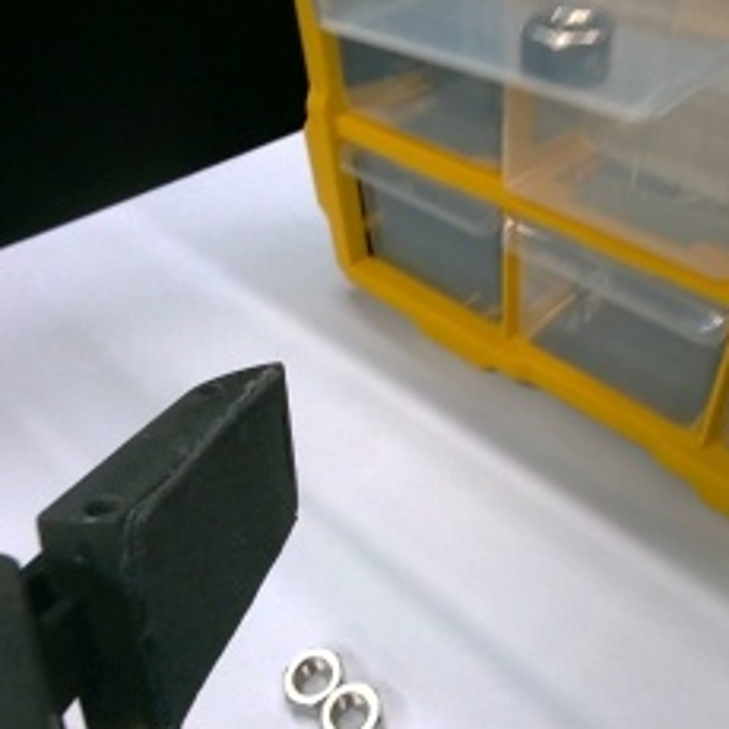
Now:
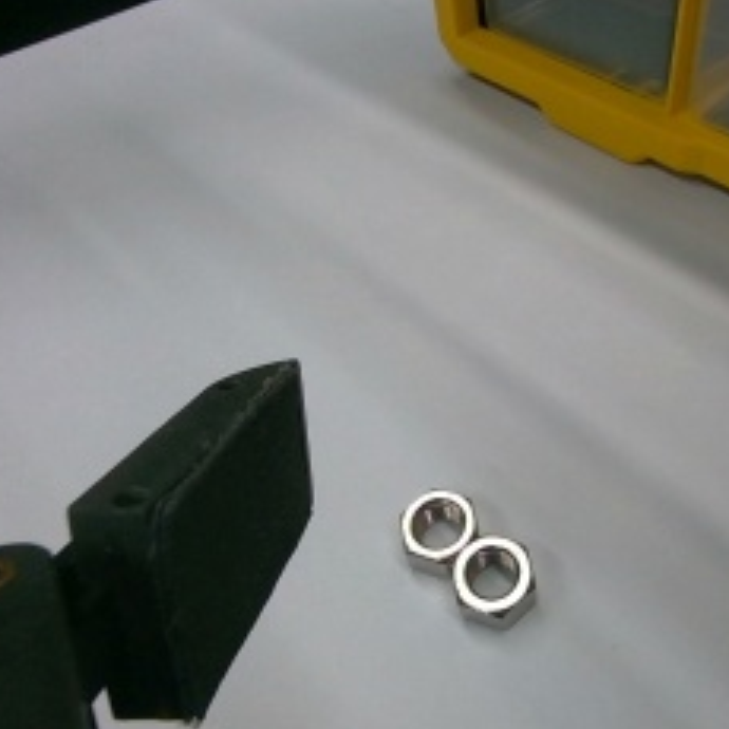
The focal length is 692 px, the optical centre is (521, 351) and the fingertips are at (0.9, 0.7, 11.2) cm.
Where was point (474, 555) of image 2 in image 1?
[338, 699]
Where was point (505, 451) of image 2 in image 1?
[368, 612]
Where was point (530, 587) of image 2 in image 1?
[378, 721]
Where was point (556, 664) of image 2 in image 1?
out of view
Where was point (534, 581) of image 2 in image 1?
[381, 717]
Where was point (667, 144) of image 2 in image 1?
[504, 360]
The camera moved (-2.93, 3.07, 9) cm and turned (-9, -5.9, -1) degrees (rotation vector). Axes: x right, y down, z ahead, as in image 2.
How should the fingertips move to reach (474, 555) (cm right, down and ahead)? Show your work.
Same point in image 1: (338, 699)
Lens distortion: small
With the camera's turn undone = (338, 699) rotated by (9, 5.9, 1) degrees = (417, 564)
Shift in x = 417 - 474 = -57 px
Pixels from centre = 417 - 521 = -104 px
Depth = (focal length * move right - pixels from centre * move ahead) / shift = (692 * (-2.93) - (-104) * 9) / (-57) = (-2027.56 - (-936)) / (-57) = -1091.56 / (-57) = 19.2 cm
Right of the camera = (x - centre x) * depth / focal length = (474 - 521) * 19.2 / 692 = -1.3 cm
Down from the camera = (y - centre y) * depth / focal length = (555 - 351) * 19.2 / 692 = 5.7 cm
Offset = (right, down, depth) - fingertips = (-1.3, 5.7, 19.2) - (0.9, 0.7, 11.2) = (-2.2, 5.0, 8.0) cm
Would closing now pinch that exact spot? no
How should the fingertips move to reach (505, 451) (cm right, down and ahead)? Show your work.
Same point in image 1: (368, 612)
Lens distortion: small
With the camera's turn undone = (368, 612) rotated by (9, 5.9, 1) degrees = (443, 489)
Shift in x = 443 - 505 = -62 px
Pixels from centre = 443 - 521 = -78 px
Depth = (focal length * move right - pixels from centre * move ahead) / shift = (692 * (-2.93) - (-78) * 9) / (-62) = (-2027.56 - (-702)) / (-62) = -1325.56 / (-62) = 21.4 cm
Right of the camera = (x - centre x) * depth / focal length = (505 - 521) * 21.4 / 692 = -0.5 cm
Down from the camera = (y - centre y) * depth / focal length = (451 - 351) * 21.4 / 692 = 3.1 cm
Offset = (right, down, depth) - fingertips = (-0.5, 3.1, 21.4) - (0.9, 0.7, 11.2) = (-1.4, 2.4, 10.2) cm
Would closing now pinch that exact spot? no
